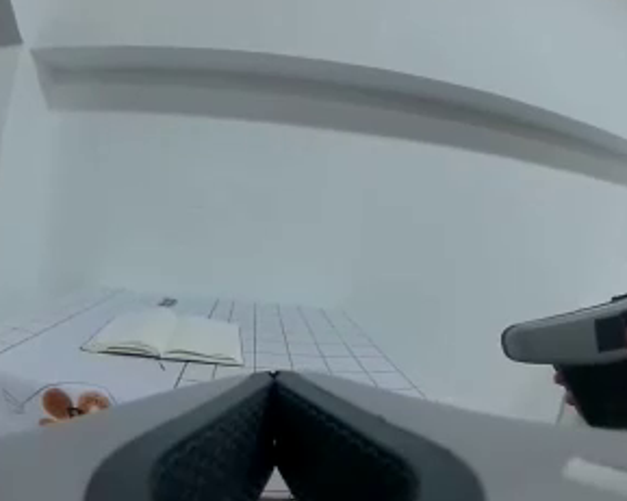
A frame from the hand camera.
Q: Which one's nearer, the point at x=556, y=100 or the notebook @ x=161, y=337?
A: The notebook @ x=161, y=337
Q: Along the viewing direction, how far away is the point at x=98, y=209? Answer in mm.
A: 899 millimetres
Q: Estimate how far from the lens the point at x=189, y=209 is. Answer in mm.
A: 952 millimetres
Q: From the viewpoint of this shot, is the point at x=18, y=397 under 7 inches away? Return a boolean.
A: False
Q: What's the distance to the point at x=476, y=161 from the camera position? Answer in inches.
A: 43.9 inches
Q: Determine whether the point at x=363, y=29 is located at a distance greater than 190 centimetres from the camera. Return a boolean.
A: False
